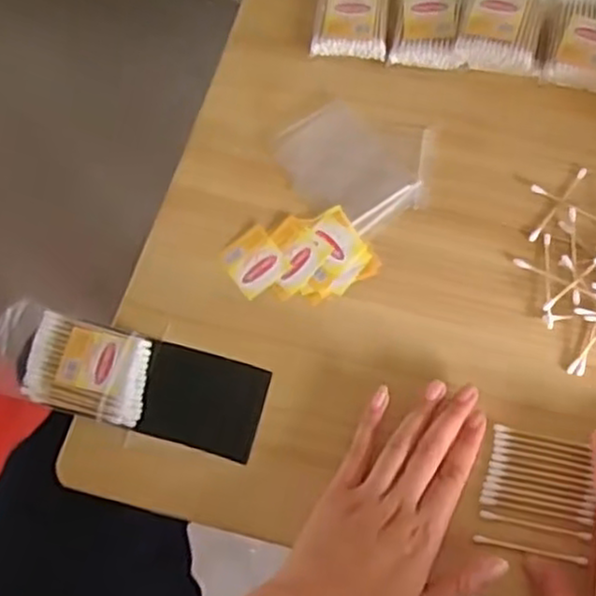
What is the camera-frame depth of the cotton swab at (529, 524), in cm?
45.0
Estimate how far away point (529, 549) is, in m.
0.443
